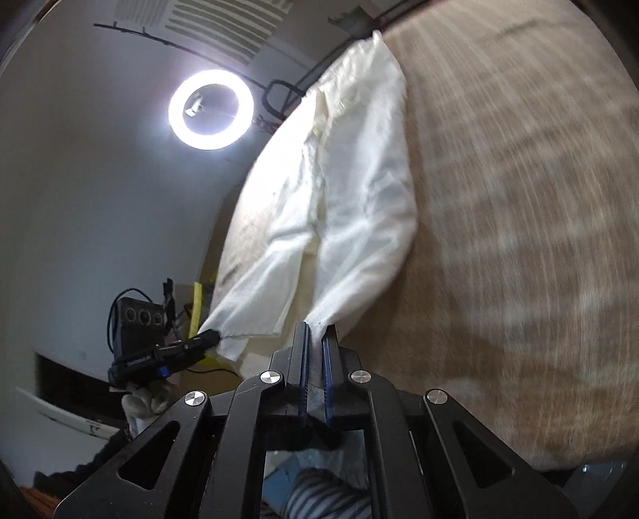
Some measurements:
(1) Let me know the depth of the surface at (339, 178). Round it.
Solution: 0.26 m
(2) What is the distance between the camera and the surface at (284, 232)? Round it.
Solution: 0.32 m
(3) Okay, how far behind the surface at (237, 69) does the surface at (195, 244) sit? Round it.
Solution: 1.62 m
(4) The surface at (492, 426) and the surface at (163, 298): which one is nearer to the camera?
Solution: the surface at (492, 426)
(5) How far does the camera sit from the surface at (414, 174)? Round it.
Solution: 0.19 m
